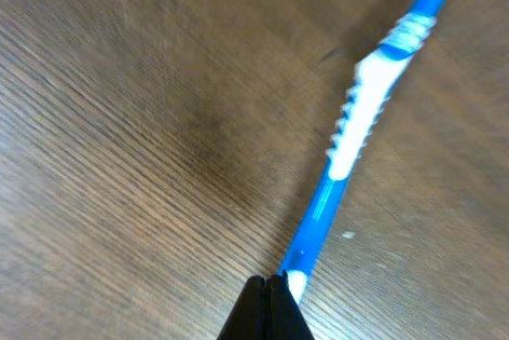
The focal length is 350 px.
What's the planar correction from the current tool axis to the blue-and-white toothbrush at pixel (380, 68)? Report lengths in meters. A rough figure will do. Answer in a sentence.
The alignment correction needed for the blue-and-white toothbrush at pixel (380, 68) in the gripper's frame is 0.03 m right and 0.05 m up.
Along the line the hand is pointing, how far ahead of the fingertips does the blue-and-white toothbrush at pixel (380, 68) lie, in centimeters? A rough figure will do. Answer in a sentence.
The remaining forward travel before the fingers are even with the blue-and-white toothbrush at pixel (380, 68) is 3 cm.
